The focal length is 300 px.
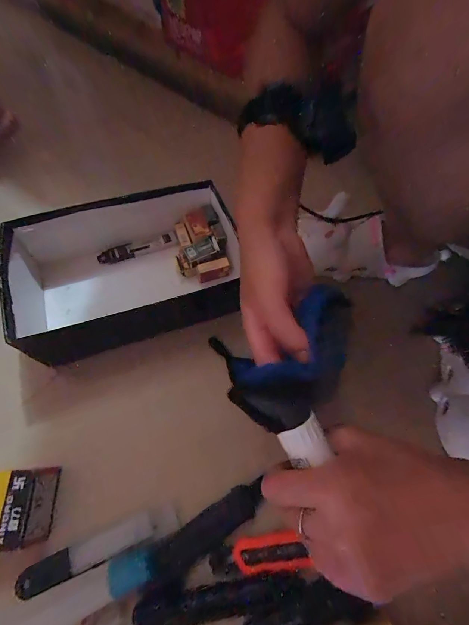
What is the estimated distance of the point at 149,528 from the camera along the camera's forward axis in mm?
315

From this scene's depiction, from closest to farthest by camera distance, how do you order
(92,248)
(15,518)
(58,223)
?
(15,518)
(58,223)
(92,248)

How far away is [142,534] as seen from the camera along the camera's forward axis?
1.023 ft

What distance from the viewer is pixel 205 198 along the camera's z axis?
1.546 feet

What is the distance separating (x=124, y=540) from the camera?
30.7 centimetres

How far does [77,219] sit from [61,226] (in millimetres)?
24

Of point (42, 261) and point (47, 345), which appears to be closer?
point (47, 345)

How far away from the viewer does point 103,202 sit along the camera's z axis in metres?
0.423

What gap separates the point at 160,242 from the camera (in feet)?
1.613

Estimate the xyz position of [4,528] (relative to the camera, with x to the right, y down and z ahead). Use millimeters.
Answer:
(-215, 202, 277)

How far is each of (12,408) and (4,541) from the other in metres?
0.251

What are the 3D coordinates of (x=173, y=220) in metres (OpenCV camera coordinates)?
(-0.099, -0.148, 0.481)

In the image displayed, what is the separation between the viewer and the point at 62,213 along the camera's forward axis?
41.1cm

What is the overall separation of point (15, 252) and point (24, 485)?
0.965ft

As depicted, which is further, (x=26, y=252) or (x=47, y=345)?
(x=26, y=252)

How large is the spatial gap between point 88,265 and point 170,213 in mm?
155

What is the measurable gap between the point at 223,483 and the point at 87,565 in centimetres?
15.2

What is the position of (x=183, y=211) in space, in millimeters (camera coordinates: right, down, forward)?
(-82, -162, 476)

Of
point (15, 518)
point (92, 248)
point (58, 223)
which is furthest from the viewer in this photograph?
point (92, 248)

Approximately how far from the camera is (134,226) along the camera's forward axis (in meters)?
0.464

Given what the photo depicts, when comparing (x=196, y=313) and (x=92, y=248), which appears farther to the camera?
(x=92, y=248)

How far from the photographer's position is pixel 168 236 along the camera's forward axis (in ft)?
1.619

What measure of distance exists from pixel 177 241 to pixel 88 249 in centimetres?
13.6
